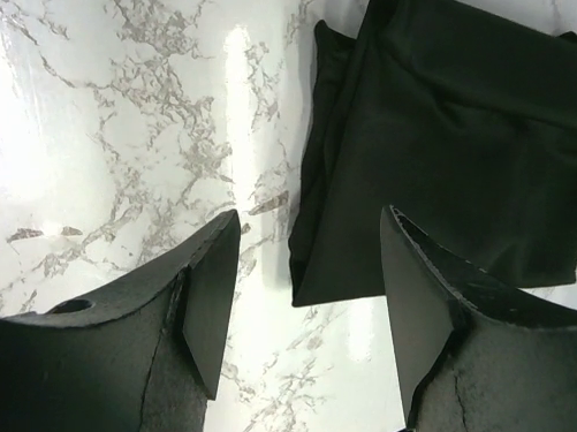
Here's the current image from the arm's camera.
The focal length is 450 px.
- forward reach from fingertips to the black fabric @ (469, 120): 114 millimetres
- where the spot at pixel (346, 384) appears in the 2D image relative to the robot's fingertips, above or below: below
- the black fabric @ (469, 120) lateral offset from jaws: 97 millimetres to the right
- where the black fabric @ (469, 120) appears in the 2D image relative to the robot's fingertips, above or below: above
